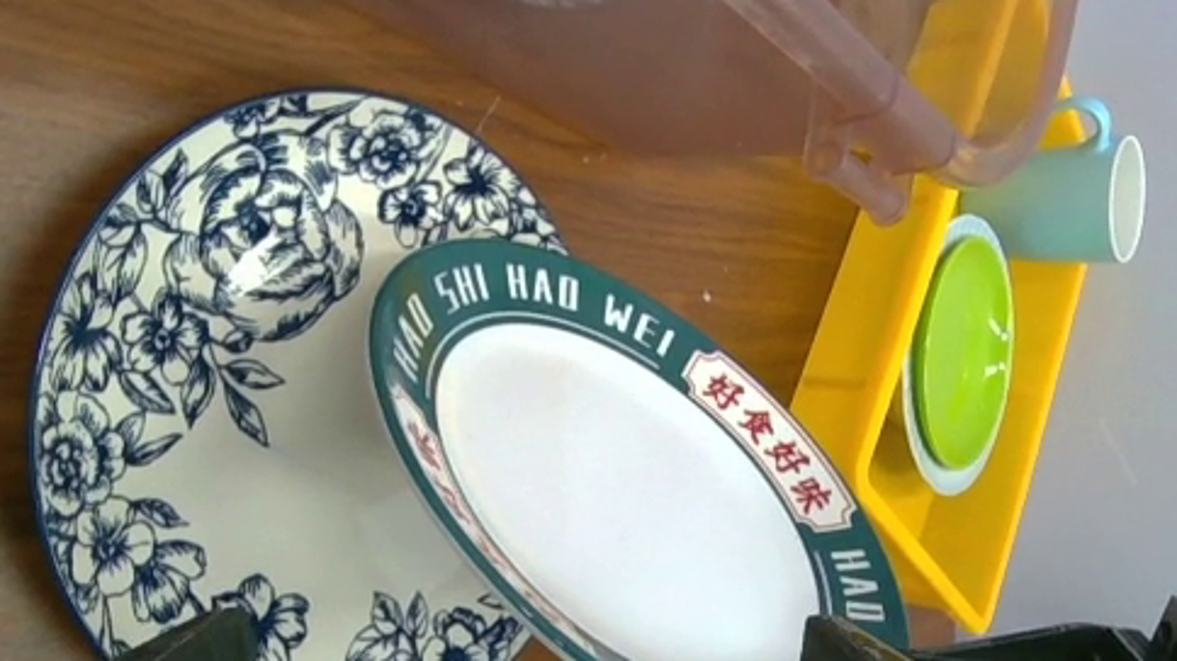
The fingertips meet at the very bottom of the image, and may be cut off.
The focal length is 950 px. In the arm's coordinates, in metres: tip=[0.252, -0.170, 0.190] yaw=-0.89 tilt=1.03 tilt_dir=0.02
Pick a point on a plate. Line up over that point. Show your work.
Plate: at (210, 455)
Where the gripper would land: (115, 517)
Error right in the image ≈ 0.030 m
Error up in the image ≈ 0.016 m
Image right, in the arm's axes = (cos(yaw), sin(yaw)) = (cos(-0.89), sin(-0.89)) = (0.629, -0.777)
Image up, in the arm's axes = (-sin(yaw), cos(yaw)) = (0.777, 0.629)
Move = error right * image right + error up * image up = 0.030 * (0.629, -0.777) + 0.016 * (0.777, 0.629) = (0.031, -0.013) m
Target = tip + move = (0.252, -0.170) + (0.031, -0.013) = (0.283, -0.183) m
Length of the move = sqrt(0.031^2 + (-0.013)^2) = 0.034 m
Lined up already (within 0.02 m)? 0.034 >= 0.02, so no
